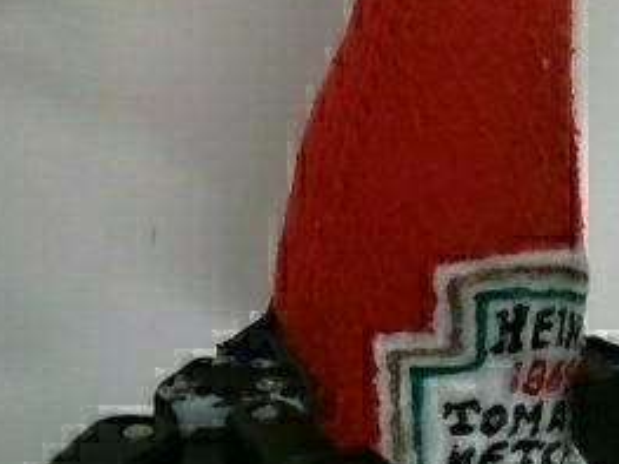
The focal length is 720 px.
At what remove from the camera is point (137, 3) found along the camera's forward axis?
0.218 metres

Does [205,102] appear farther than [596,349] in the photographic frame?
Yes

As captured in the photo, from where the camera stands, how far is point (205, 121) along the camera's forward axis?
8.63 inches

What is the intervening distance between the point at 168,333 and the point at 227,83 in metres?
0.078

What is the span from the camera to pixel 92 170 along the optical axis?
216mm

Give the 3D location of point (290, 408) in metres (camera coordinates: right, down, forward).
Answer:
(-0.003, 0.027, 0.113)

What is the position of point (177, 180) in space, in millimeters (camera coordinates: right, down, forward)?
(-40, -16, 218)

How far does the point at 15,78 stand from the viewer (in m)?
0.215

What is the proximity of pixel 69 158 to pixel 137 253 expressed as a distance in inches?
1.39

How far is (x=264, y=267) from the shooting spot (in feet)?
0.719

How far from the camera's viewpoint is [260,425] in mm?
107

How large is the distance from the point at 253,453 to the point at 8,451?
142mm

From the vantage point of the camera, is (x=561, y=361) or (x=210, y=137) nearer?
(x=561, y=361)

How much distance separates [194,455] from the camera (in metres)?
0.107

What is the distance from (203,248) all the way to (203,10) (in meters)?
0.073

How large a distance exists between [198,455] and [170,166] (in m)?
0.125

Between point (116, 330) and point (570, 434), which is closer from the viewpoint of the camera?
point (570, 434)

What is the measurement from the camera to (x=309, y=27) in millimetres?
222

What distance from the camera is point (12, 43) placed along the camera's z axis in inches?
8.46

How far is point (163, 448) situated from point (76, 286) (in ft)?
0.409

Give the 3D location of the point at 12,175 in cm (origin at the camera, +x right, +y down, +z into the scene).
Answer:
(-8.9, -1.7, 21.4)
